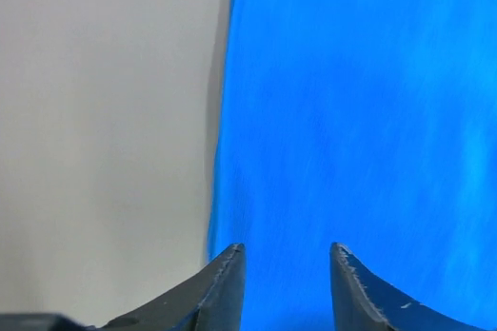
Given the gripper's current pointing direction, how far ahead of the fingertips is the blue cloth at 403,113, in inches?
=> Roughly 4.6 inches.
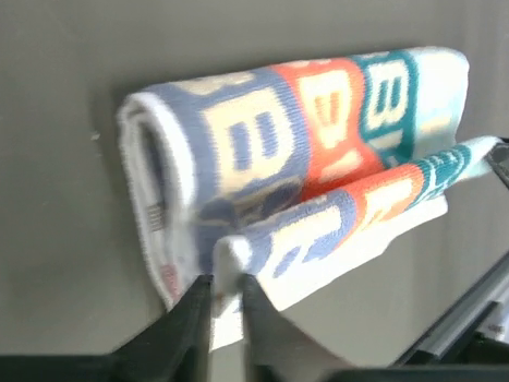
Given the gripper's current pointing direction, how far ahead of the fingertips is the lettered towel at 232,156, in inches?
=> Roughly 1.9 inches.
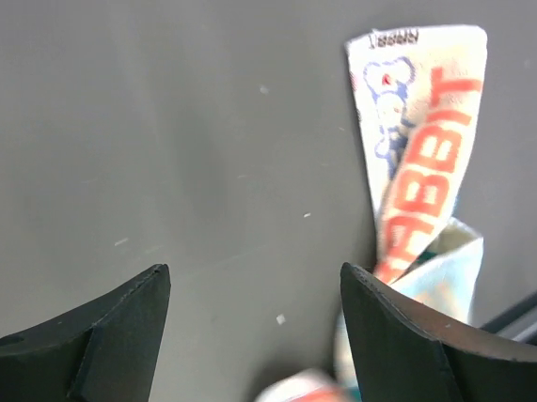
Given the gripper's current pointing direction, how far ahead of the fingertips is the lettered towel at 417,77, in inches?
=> Roughly 8.9 inches.
